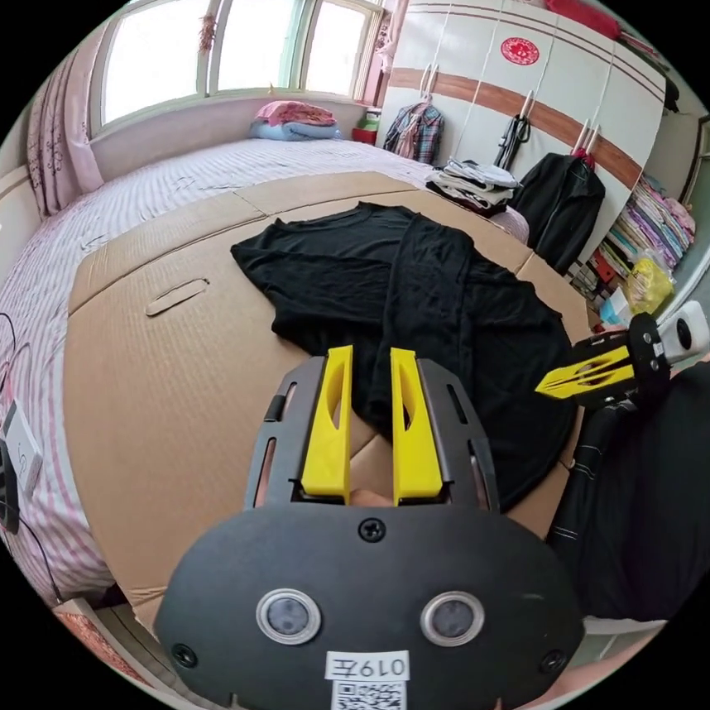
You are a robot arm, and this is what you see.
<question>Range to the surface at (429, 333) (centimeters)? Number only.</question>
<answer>33.4</answer>
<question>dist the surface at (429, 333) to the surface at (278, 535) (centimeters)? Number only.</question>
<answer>32.5</answer>
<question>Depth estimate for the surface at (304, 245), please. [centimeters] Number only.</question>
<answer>43.6</answer>
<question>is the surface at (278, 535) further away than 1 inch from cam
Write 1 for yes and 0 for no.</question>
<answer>1</answer>
